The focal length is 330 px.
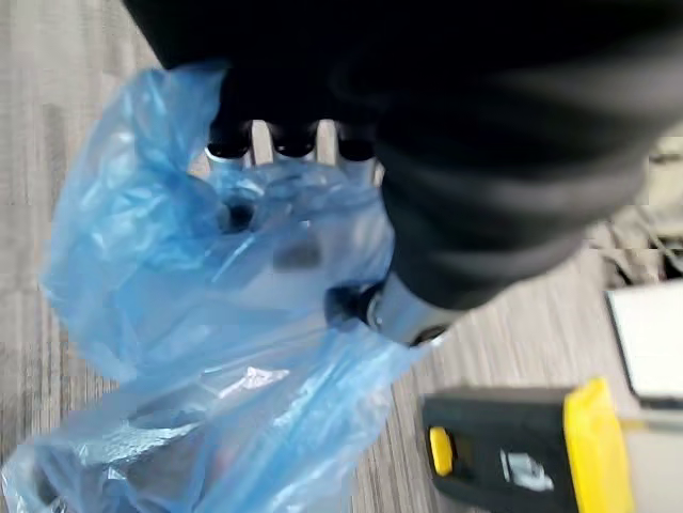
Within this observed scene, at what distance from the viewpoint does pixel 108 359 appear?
0.110 m

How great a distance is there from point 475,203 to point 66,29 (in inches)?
33.43

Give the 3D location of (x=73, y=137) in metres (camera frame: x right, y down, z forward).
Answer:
(-0.464, -0.233, 0.561)

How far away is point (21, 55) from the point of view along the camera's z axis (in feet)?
1.719

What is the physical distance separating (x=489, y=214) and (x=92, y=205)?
0.099 metres

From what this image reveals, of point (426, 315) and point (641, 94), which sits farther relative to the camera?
point (426, 315)

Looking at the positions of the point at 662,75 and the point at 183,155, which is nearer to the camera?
the point at 662,75

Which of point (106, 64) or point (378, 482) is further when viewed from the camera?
point (378, 482)

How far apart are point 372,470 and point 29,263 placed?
0.810 metres

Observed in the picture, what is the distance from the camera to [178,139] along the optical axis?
0.243 ft

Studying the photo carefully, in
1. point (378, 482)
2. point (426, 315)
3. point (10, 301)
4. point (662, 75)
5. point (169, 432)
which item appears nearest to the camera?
point (662, 75)

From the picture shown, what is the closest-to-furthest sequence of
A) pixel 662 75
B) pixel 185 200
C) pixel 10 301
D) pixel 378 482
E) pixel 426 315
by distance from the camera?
pixel 662 75
pixel 426 315
pixel 185 200
pixel 10 301
pixel 378 482

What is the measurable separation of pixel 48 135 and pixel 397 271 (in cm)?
72.0

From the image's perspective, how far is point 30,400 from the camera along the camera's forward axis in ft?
1.553

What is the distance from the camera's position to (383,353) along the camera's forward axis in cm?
10.9

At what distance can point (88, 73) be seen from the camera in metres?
0.589

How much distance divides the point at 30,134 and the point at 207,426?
668 millimetres

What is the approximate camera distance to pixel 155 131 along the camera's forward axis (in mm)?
69

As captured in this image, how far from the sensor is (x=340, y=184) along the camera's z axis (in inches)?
4.32

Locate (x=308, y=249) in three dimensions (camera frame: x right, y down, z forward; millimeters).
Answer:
(-13, -8, 104)

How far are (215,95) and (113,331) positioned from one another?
8.0 cm

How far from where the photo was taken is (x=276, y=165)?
10.6cm

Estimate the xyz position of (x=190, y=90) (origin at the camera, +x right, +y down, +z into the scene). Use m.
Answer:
(-0.032, -0.038, 0.068)
